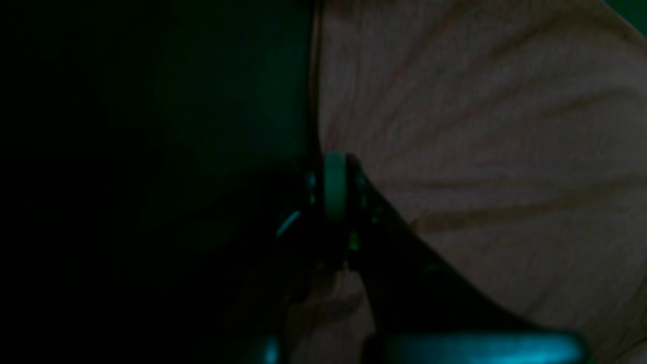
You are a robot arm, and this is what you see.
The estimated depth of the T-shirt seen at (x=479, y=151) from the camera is 15.1 centimetres.
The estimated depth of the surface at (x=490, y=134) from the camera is 15.1 centimetres.
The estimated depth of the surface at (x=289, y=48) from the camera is 11.3 centimetres.
